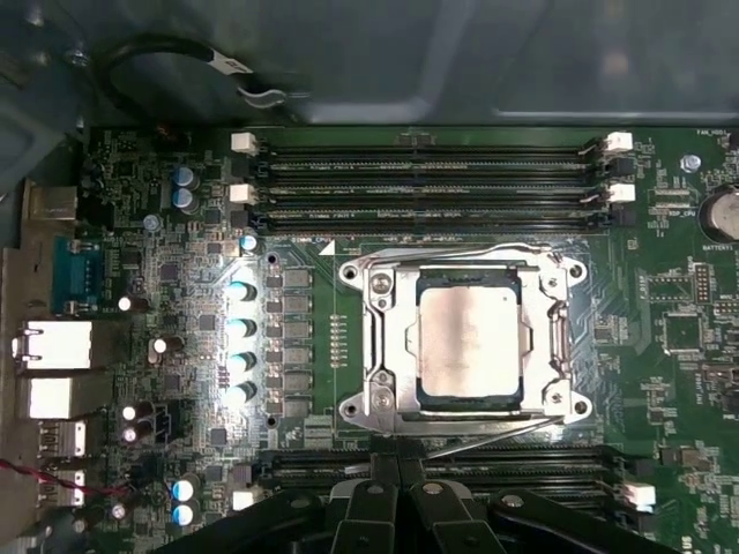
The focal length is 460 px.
The green motherboard at [151, 231] has a depth from the camera of 19 centimeters.
The estimated depth of the cpu at [468, 344] from the camera is 18 centimeters.
distance from the green motherboard at [151, 231] to the cpu at [468, 344] is roughly 14 centimeters
